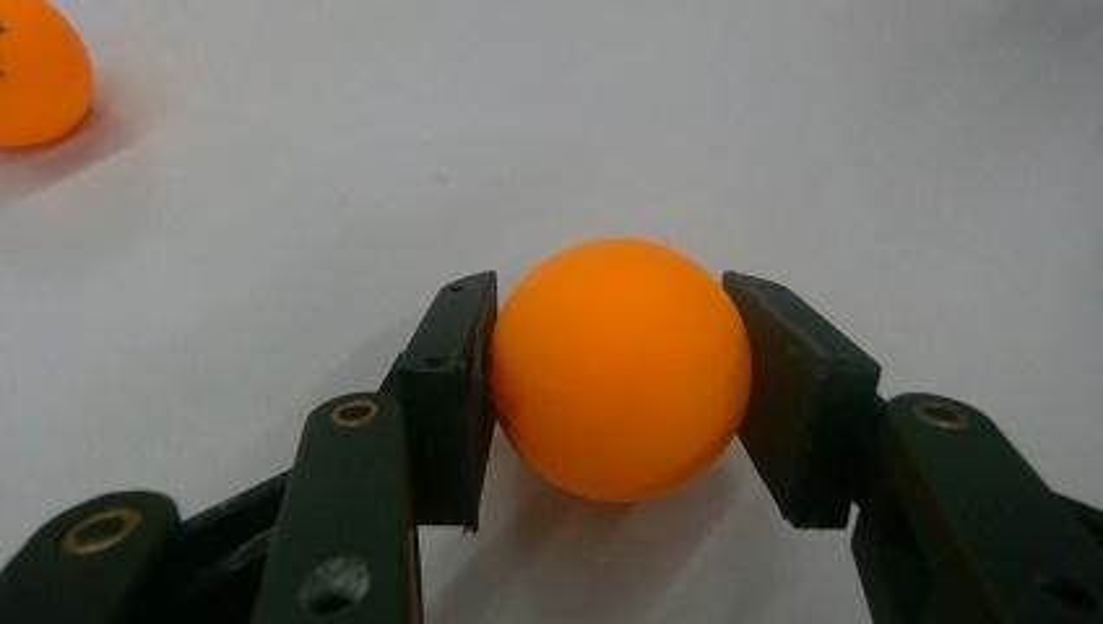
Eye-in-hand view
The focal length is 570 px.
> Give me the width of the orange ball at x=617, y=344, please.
roughly 1.4 inches
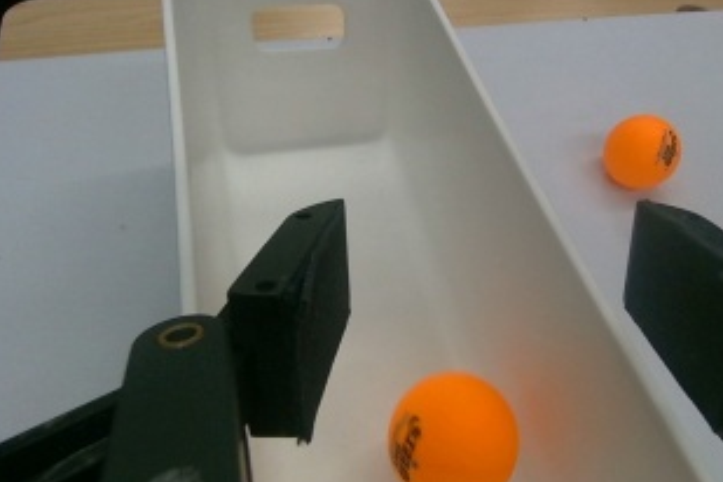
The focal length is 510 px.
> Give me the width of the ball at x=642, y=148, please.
roughly 1.5 inches
